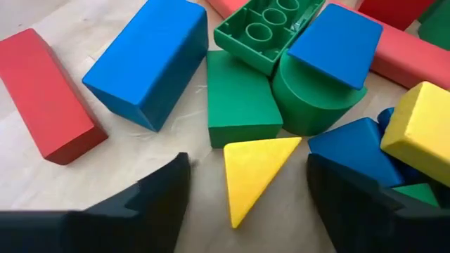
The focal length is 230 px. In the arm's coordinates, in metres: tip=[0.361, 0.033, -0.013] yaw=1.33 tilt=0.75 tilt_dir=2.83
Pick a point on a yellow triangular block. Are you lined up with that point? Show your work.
Yellow triangular block: pixel (255, 171)
Spot straight below the gripper: (247, 168)
Offset right in the image ~ -0.001 m
Offset up in the image ~ -0.006 m
Image right, in the arm's axes = (cos(yaw), sin(yaw)) = (cos(1.33), sin(1.33)) = (0.238, 0.971)
Image up, in the arm's axes = (-sin(yaw), cos(yaw)) = (-0.971, 0.238)
Move = offset right * image right + offset up * image up = -0.001 * (0.238, 0.971) + (-0.006) * (-0.971, 0.238) = (0.006, -0.002) m
New position = tip + move = (0.361, 0.033) + (0.006, -0.002) = (0.367, 0.031) m
Length of the move = sqrt(0.006**2 + (-0.002)**2) = 0.006 m
Lined up (within 0.02 m)? 0.006 < 0.02, so yes
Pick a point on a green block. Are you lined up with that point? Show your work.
Green block: pixel (239, 98)
Spot straight below the gripper: (247, 168)
Offset right in the image ~ -0.006 m
Offset up in the image ~ 0.027 m
Image right, in the arm's axes = (cos(yaw), sin(yaw)) = (cos(1.33), sin(1.33)) = (0.238, 0.971)
Image up, in the arm's axes = (-sin(yaw), cos(yaw)) = (-0.971, 0.238)
Move = offset right * image right + offset up * image up = -0.006 * (0.238, 0.971) + 0.027 * (-0.971, 0.238) = (-0.028, 0.001) m
New position = tip + move = (0.361, 0.033) + (-0.028, 0.001) = (0.333, 0.034) m
Length of the move = sqrt((-0.028)**2 + 0.001**2) = 0.028 m
Lined up (within 0.02 m)? 0.028 >= 0.02, so no
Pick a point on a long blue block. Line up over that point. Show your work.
Long blue block: pixel (148, 60)
Spot straight below the gripper: (247, 168)
Offset right in the image ~ -0.045 m
Offset up in the image ~ 0.039 m
Image right, in the arm's axes = (cos(yaw), sin(yaw)) = (cos(1.33), sin(1.33)) = (0.238, 0.971)
Image up, in the arm's axes = (-sin(yaw), cos(yaw)) = (-0.971, 0.238)
Move = offset right * image right + offset up * image up = -0.045 * (0.238, 0.971) + 0.039 * (-0.971, 0.238) = (-0.049, -0.034) m
New position = tip + move = (0.361, 0.033) + (-0.049, -0.034) = (0.312, -0.001) m
Length of the move = sqrt((-0.049)**2 + (-0.034)**2) = 0.060 m
Lined up before the move (within 0.02 m)? 0.060 >= 0.02, so no
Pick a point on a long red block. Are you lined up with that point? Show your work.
Long red block: pixel (49, 95)
Spot straight below the gripper: (247, 168)
Offset right in the image ~ -0.093 m
Offset up in the image ~ 0.031 m
Image right, in the arm's axes = (cos(yaw), sin(yaw)) = (cos(1.33), sin(1.33)) = (0.238, 0.971)
Image up, in the arm's axes = (-sin(yaw), cos(yaw)) = (-0.971, 0.238)
Move = offset right * image right + offset up * image up = -0.093 * (0.238, 0.971) + 0.031 * (-0.971, 0.238) = (-0.052, -0.083) m
New position = tip + move = (0.361, 0.033) + (-0.052, -0.083) = (0.309, -0.050) m
Length of the move = sqrt((-0.052)**2 + (-0.083)**2) = 0.098 m
Lined up (within 0.02 m)? 0.098 >= 0.02, so no
